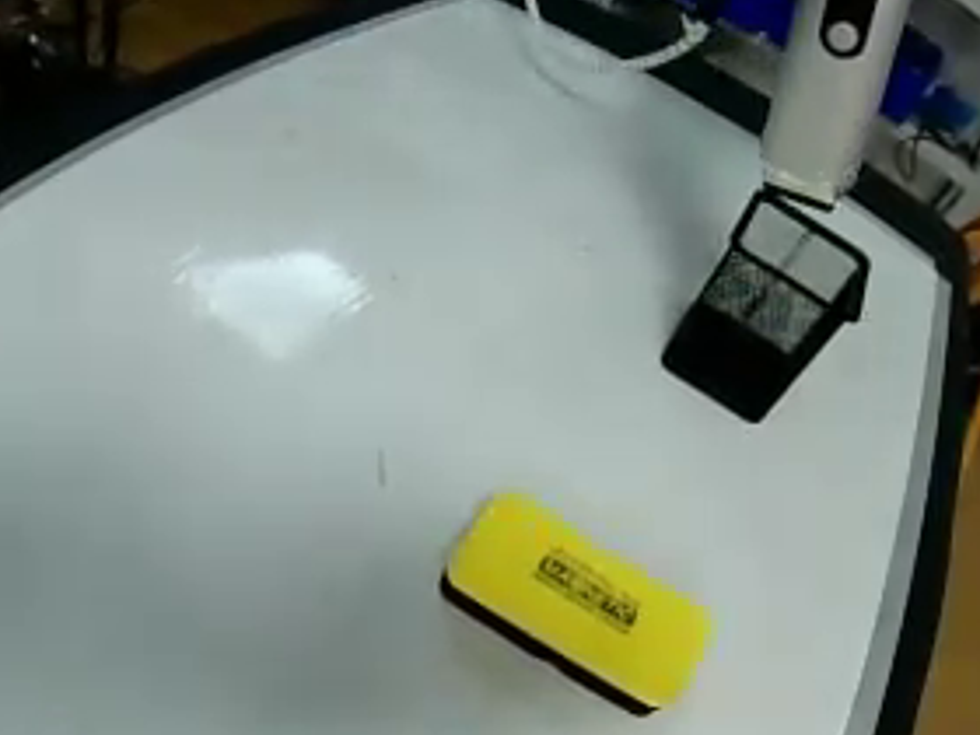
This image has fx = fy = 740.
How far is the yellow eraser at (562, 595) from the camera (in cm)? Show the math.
True size ≈ 10.9 cm
Edge pixels: (467, 535), (692, 677)
Size in pixels = √((692 - 467)² + (677 - 535)²) = 266 px
Distance = focal length × true size / size in pixels = 740 × 10.9 / 266 = 30.3 cm
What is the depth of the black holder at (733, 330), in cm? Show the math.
True size ≈ 7.1 cm
Edge pixels: (712, 274), (824, 345)
Size in pixels = √((824 - 712)² + (345 - 274)²) = 133 px
Distance = focal length × true size / size in pixels = 740 × 7.1 / 133 = 39.5 cm
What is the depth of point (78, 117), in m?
0.404
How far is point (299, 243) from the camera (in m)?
0.395
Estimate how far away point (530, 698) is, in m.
0.292
